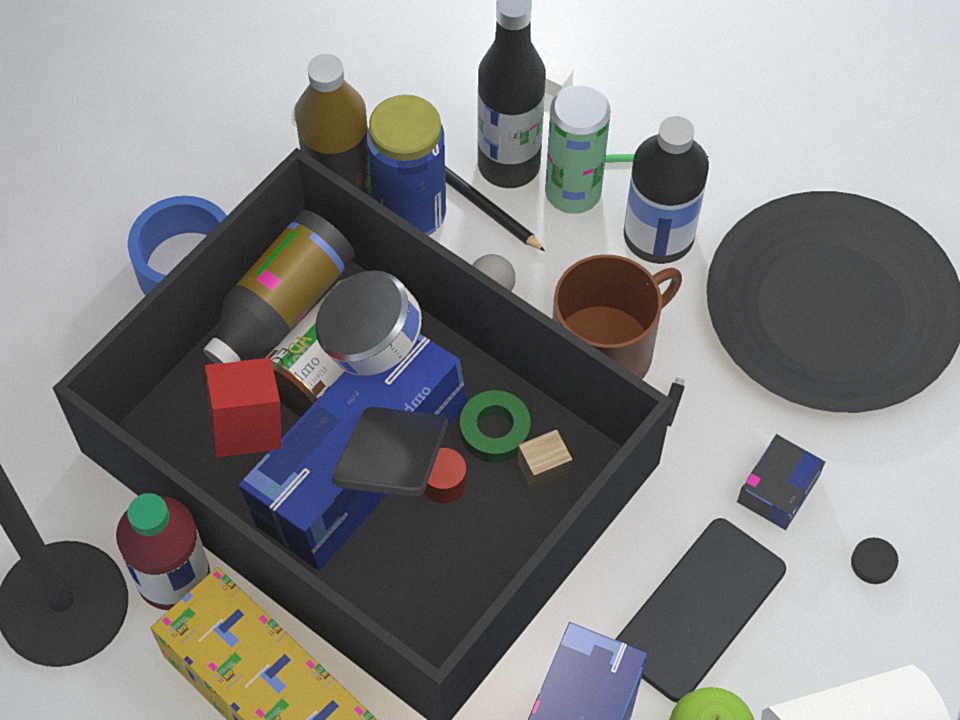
- The plug at 677,396 is how far from the cube at 558,77 (meters)? Use a full sentence.
- A string stretched from the cube at 558,77 to the plug at 677,396 would measure 0.35 meters.
- Can you tell how far the can at 368,323 is from the camera (meters)? Use a full sentence.
- The camera is separated from the can at 368,323 by 1.45 meters.
- Depth estimate for the point at 607,350, please. (in meters) Use a full sentence.
- The distance from the camera to the point at 607,350 comes out to 1.48 meters.
- what depth is the plug at 677,396 at
(in meters) Use a full sentence.
- Along the camera's viewing axis, the plug at 677,396 is 1.55 meters out.
- Tell me the distance from the viewpoint to the block at 544,460. (in meters) Use a full sentence.
- The camera sees the block at 544,460 at a depth of 1.49 meters.
- Estimate how far from the lens the cube at 558,77 is. (in meters) Use a full sentence.
- Relative to the camera, the cube at 558,77 sits at a depth of 1.70 meters.
- How much further from the lens than the point at 451,265 is the point at 889,82 (meters)? Use a full sentence.
- Seen from the camera, the point at 889,82 lies further off than the point at 451,265 by about 0.23 meters.
- So how far away from us is the point at 795,492 in this picture (meters)? Use a full sentence.
- From the viewpoint of this photo, the point at 795,492 is 1.48 meters away.
